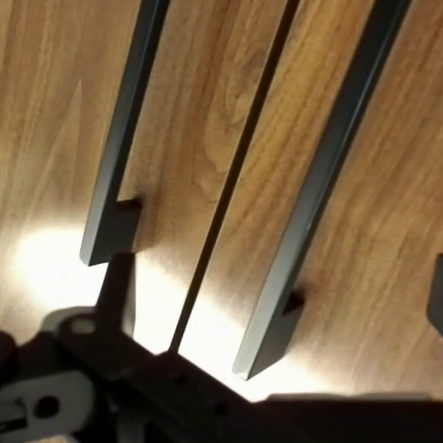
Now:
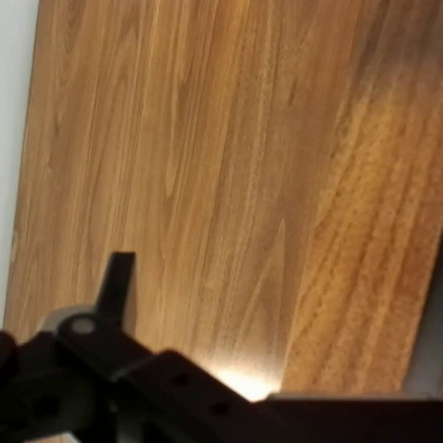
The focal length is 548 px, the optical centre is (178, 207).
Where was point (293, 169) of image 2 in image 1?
[93, 19]
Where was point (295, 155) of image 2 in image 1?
[97, 1]
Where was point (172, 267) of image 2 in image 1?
out of view
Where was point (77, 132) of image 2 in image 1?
out of view
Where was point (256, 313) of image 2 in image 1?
[47, 190]
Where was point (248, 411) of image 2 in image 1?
on the gripper
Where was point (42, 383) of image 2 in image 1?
on the gripper
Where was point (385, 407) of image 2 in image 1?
on the gripper
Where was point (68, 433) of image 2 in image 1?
on the gripper
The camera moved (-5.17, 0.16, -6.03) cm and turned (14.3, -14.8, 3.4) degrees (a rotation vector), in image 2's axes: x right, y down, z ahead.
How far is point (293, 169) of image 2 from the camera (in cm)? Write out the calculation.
In image 1: (93, 19)
Lens distortion: small
With the camera's turn undone = (93, 19) rotated by (-14.3, 14.8, -3.4) degrees = (230, 165)
Shift in x = 230 - 293 = -63 px
Pixels from centre = 230 - 178 = 52 px
Depth = (focal length · move right - pixels from centre · move ahead) / shift = (548 · (-5.17) - 52 · (-6.03)) / (-63) = (-2833.16 - (-313.56)) / (-63) = -2519.6 / (-63) = 40.0 cm
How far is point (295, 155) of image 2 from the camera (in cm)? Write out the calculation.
In image 1: (97, 1)
Lens distortion: small
With the camera's turn undone = (97, 1) rotated by (-14.3, 14.8, -3.4) degrees = (233, 149)
Shift in x = 233 - 295 = -62 px
Pixels from centre = 233 - 178 = 55 px
Depth = (focal length · move right - pixels from centre · move ahead) / shift = (548 · (-5.17) - 55 · (-6.03)) / (-62) = (-2833.16 - (-331.65)) / (-62) = -2501.51 / (-62) = 40.3 cm
